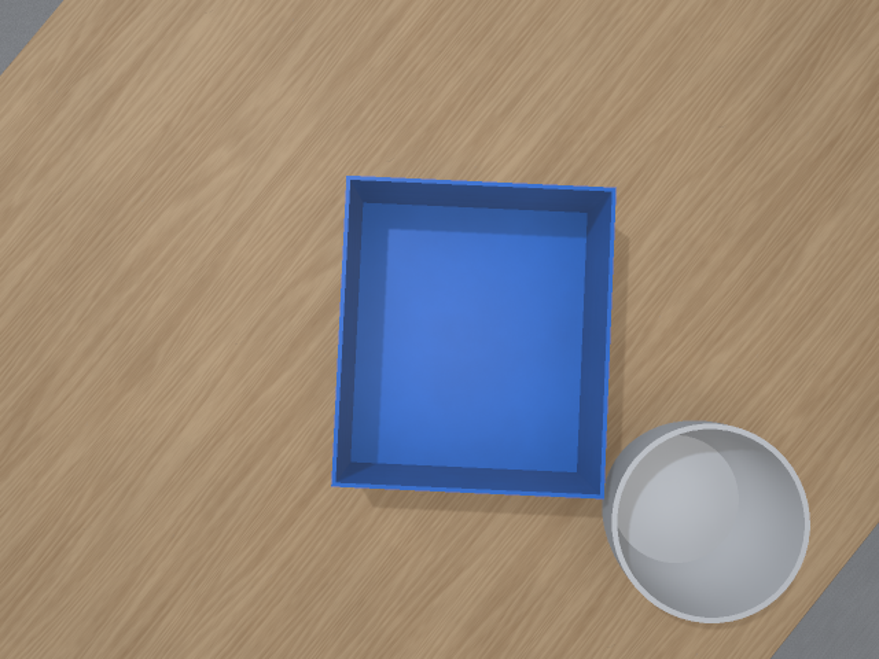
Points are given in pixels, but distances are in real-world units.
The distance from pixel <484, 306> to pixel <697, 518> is 19.6 cm.
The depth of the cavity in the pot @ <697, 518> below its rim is 4.7 cm.
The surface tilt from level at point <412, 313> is 0 degrees.
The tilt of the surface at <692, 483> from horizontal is 0 degrees.
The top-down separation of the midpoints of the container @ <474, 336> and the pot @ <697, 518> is 17.1 cm.
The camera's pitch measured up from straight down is 1 degree.
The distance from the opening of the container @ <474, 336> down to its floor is 5.2 cm.
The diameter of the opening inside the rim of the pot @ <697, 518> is 10.6 cm.
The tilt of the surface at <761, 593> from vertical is 3 degrees.
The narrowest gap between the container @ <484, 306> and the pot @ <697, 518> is 0.8 cm.
